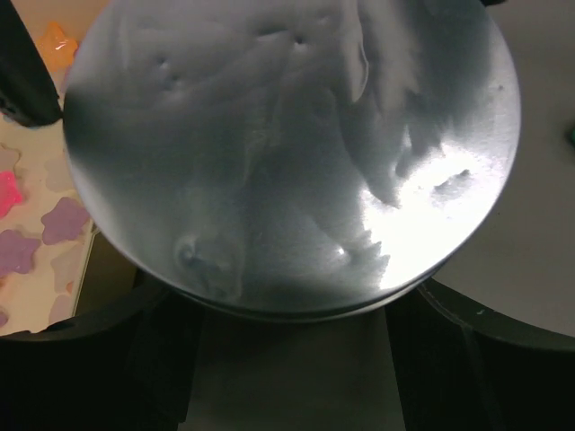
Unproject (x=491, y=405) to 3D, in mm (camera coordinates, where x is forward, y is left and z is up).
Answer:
(63, -36, -34)

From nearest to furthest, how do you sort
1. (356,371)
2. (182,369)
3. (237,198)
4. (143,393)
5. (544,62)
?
(237,198)
(143,393)
(182,369)
(356,371)
(544,62)

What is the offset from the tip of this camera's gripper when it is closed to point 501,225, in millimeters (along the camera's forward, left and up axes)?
(4, -91, 15)

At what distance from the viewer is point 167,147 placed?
62 mm

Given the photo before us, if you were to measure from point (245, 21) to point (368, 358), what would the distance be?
12.6 cm

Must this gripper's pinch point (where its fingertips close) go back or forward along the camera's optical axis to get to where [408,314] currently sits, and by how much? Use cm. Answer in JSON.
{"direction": "back", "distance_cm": 4.4}

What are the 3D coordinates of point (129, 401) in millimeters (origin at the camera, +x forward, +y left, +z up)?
(75, 35, -40)

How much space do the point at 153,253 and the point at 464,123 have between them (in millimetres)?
59

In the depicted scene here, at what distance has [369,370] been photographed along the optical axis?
13.9 cm

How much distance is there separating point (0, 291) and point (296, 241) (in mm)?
146

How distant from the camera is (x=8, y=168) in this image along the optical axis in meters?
0.156

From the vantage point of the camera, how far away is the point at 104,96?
6.4cm

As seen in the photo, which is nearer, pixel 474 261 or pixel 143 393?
pixel 143 393

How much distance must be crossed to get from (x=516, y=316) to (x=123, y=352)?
0.477 ft

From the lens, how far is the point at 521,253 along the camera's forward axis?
0.490ft

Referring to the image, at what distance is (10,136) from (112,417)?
0.494 ft

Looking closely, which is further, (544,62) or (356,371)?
(544,62)

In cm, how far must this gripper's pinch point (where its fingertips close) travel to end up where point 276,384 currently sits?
4.9

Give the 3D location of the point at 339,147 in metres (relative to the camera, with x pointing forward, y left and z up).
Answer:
(0.061, -0.008, 0.012)

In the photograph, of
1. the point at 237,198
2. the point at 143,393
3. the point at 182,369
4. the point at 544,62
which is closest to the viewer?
the point at 237,198

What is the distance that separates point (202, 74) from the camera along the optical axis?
65 millimetres

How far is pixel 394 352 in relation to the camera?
12.0 cm

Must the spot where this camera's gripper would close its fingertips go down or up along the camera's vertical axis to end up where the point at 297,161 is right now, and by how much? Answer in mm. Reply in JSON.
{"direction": "up", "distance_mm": 29}

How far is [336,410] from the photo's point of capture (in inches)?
5.31

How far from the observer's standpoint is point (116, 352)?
0.225ft

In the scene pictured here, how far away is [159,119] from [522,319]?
15.4 centimetres
